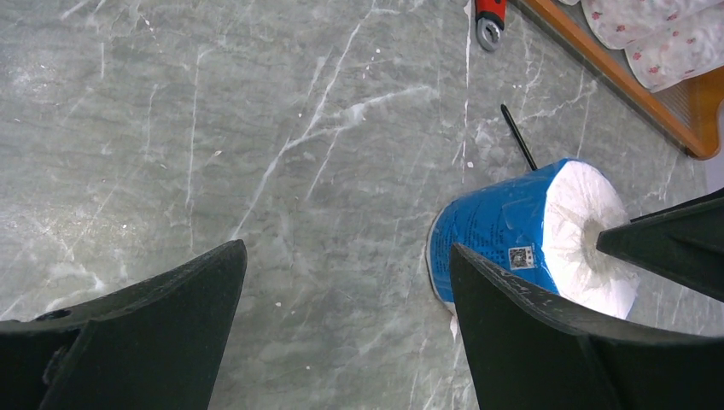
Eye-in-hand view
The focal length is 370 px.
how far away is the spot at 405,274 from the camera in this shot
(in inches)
11.0 in.
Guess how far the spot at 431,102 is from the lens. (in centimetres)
32.0 cm.
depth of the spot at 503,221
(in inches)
9.1 in.
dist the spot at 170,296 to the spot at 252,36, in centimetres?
20.6 cm.
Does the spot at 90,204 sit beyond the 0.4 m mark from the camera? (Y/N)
N.
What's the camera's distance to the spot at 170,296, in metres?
0.090 m.
